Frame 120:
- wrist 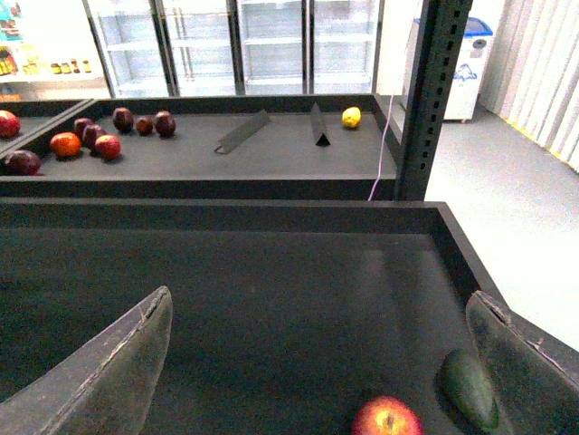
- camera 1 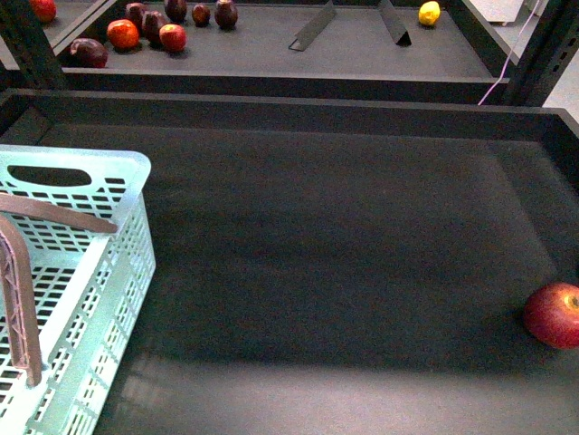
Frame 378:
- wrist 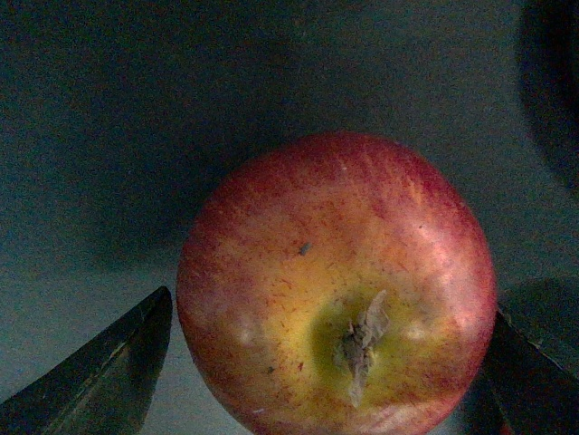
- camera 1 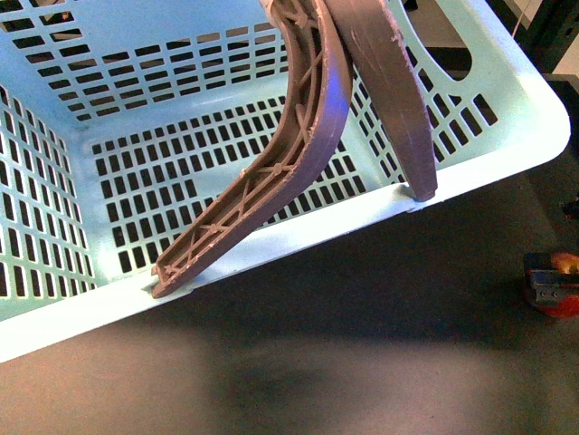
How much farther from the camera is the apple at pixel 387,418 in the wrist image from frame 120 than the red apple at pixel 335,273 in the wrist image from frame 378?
34.4 centimetres

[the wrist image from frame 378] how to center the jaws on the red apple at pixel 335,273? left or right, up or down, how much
right 0.0 centimetres, up 2.9 centimetres

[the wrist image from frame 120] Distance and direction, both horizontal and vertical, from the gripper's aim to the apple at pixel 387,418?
right 10.3 centimetres, down 33.0 centimetres

